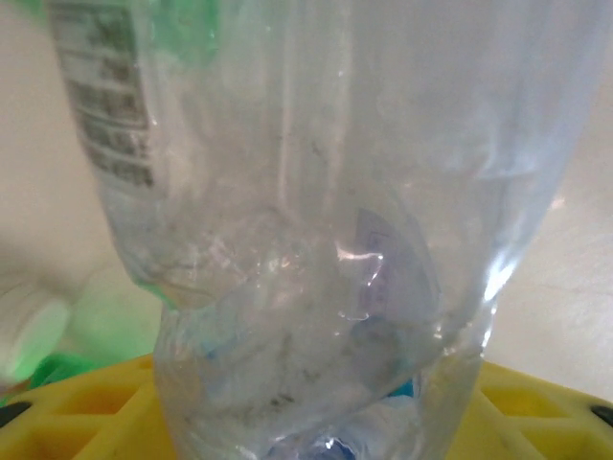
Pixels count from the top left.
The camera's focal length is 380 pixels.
Could you estimate how far the spot at x=569, y=141 is from the camera?
(A) 203 millimetres (B) 114 millimetres
=> (B)
I want to know how far the spot at x=571, y=251 is from the camera.
(A) 75 millimetres (B) 128 millimetres (C) 44 millimetres (D) 218 millimetres
=> (B)
Please tell me the depth of the spot at x=144, y=166 as seen from the camera.
(A) 90 millimetres (B) 145 millimetres
=> (B)
Who is nearer to the camera, the spot at x=302, y=120 or the spot at x=549, y=367?
(A) the spot at x=549, y=367 (B) the spot at x=302, y=120
=> (B)
